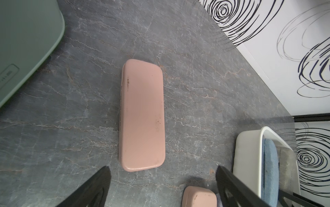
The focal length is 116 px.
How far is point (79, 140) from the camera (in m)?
0.161
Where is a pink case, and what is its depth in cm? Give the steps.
Pixel: (142, 114)
Edge pixels: (120, 115), (163, 115)
Size in pixels = 163 - 120 = 43 px
Real size ≈ 7.0 cm
Distance from the camera = focal length * real size / size in pixels = 116 * 7.0 / 43 = 18.9 cm
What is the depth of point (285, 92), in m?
0.587
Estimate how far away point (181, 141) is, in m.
0.248
